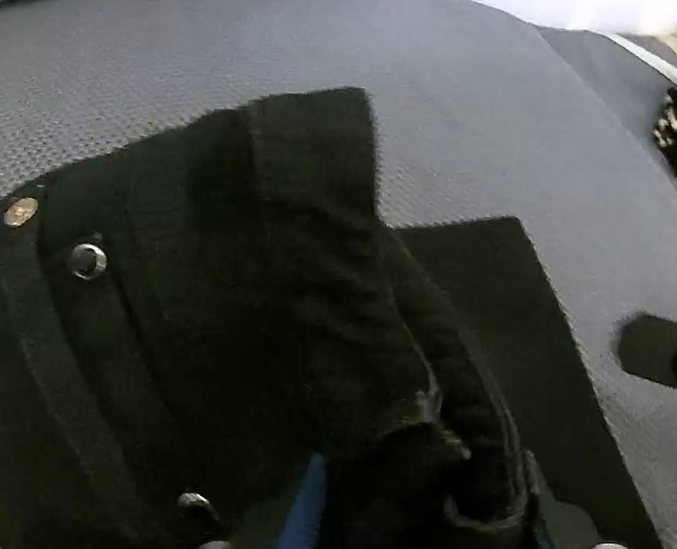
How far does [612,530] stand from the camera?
0.15 m

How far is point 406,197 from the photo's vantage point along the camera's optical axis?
0.829 feet

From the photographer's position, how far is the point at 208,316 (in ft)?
0.42

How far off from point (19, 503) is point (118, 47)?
0.27m

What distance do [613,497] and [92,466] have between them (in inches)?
7.85

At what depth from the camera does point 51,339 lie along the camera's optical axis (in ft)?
0.42

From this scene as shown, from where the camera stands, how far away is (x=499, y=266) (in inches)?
8.46

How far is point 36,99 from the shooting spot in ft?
0.75

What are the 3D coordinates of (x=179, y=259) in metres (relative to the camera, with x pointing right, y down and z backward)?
(-0.045, -0.005, -0.130)

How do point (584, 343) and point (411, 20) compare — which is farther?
point (411, 20)

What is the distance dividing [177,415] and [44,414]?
0.158ft

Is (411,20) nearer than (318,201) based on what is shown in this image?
No

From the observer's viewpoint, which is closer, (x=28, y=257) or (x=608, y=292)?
(x=28, y=257)

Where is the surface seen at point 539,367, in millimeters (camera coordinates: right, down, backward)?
(87, 39, -192)

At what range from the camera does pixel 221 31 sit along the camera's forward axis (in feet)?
1.00

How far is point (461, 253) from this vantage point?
0.21m

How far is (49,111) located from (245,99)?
11.6 cm

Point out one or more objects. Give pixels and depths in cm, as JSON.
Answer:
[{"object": "black pants", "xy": [138, 355], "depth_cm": 13.2}]
